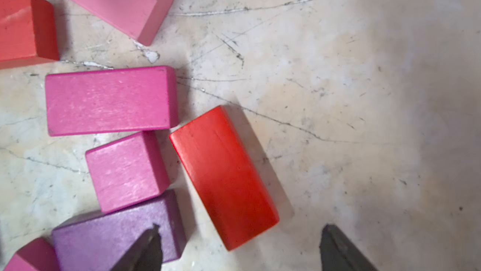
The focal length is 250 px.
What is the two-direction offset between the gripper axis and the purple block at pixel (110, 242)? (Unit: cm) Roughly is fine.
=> 6 cm left, 2 cm down
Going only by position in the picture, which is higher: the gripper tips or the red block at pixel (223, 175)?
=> the red block at pixel (223, 175)
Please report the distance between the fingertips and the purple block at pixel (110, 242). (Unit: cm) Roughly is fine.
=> around 7 cm
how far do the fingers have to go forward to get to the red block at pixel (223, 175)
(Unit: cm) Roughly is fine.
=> around 3 cm
